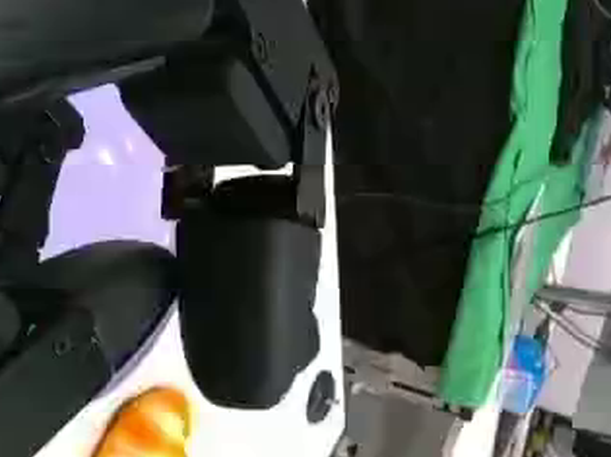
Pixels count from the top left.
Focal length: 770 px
Question: Does pixel (418,192) sit beyond the 550 mm mark from the camera? Reply YES or NO.
Answer: YES

Question: how far is pixel (575,28) from pixel (418,192) in real life
(in millimeters) No need to be exact. Tell me briefly.
Answer: Straight-line distance, pixel (418,192) to pixel (575,28): 350 mm.

Question: How much distance separates the camera from pixel (491,43) (millimeters)? No need to be exact. Answer in a sentence.
Answer: The photo places pixel (491,43) at a depth of 922 mm.

Question: What distance is there between pixel (493,155) and pixel (507,260) (millimeters)? No need to be exact. Answer in a sentence.
Answer: A straight line from pixel (493,155) to pixel (507,260) would be 154 mm long.

Question: distance from camera to pixel (493,155) (millimeters)? No need to be exact. Answer in a sentence.
Answer: From where the picture was taken, pixel (493,155) is about 978 mm away.

